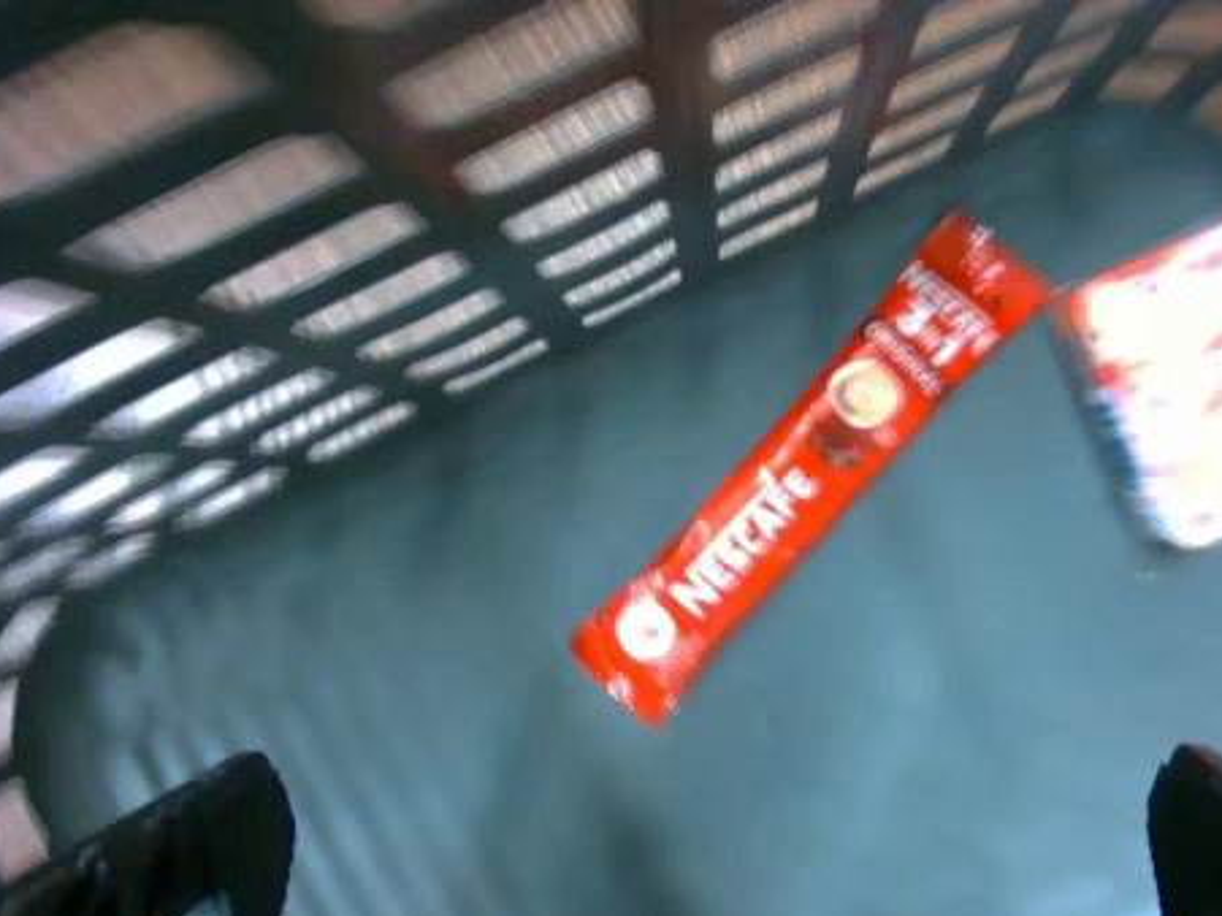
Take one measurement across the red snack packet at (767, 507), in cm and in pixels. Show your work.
Physical size ~ 15.8 cm
Edges: (604, 687), (1004, 249)
Apparent size = sqrt((1004 - 604)**2 + (687 - 249)**2) = 593 px
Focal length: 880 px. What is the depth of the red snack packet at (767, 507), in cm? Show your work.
Distance from the camera = focal length * physical size / apparent size = 880 * 15.8 / 593 = 23.4 cm
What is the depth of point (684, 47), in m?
0.111
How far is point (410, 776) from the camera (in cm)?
24.0
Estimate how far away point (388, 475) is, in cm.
23.3
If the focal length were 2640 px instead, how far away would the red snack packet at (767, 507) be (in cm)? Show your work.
Distance from the camera = focal length * physical size / apparent size = 2640 * 15.8 / 593 = 70.3 cm
